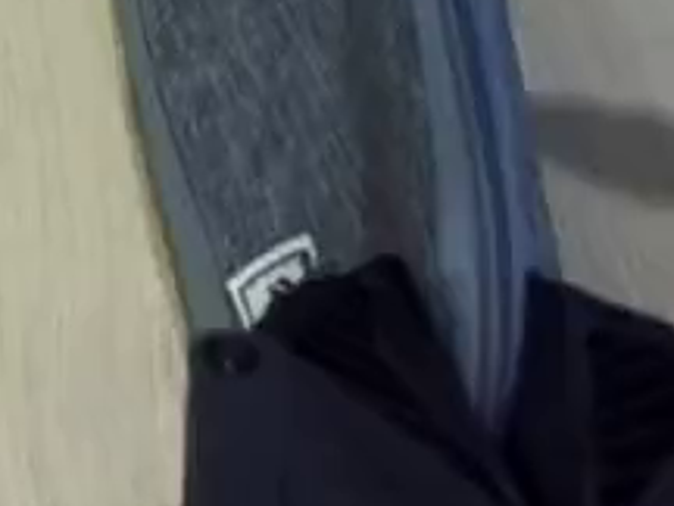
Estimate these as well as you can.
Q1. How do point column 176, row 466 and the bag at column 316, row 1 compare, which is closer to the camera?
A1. The bag at column 316, row 1, I think.

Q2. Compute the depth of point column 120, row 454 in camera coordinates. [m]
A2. I'd estimate 0.249 m.

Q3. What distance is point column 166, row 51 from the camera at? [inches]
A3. Its depth is about 10.1 in.

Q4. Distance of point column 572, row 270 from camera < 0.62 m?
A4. yes

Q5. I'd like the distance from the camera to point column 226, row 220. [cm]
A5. 23.5 cm from the camera.

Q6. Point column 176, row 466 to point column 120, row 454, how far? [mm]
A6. It's about 13 mm.

